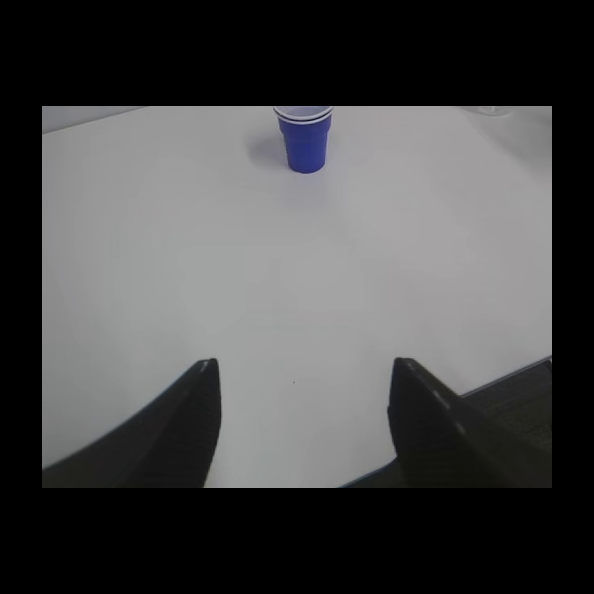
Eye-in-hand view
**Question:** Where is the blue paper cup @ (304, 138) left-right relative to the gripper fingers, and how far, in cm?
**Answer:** Estimate: 0.4 centimeters to the right.

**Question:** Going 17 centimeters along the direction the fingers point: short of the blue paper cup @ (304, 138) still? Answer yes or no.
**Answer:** Yes

